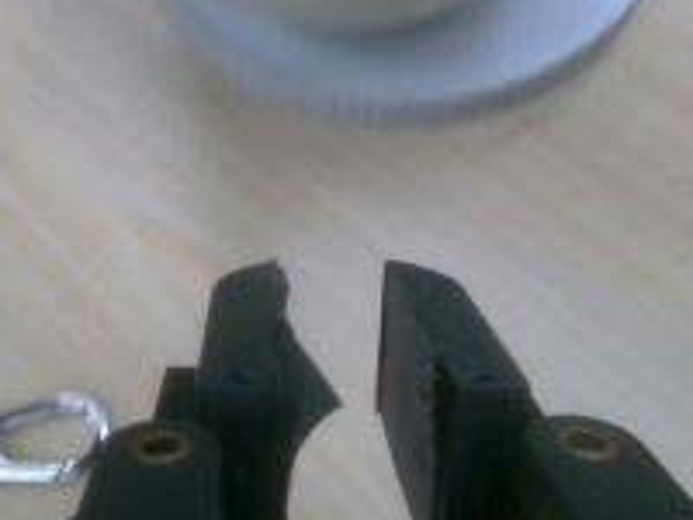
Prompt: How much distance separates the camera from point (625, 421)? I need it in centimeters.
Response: 20.3

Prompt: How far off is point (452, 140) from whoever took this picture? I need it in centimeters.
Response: 22.7

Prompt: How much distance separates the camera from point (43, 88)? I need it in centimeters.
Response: 22.9

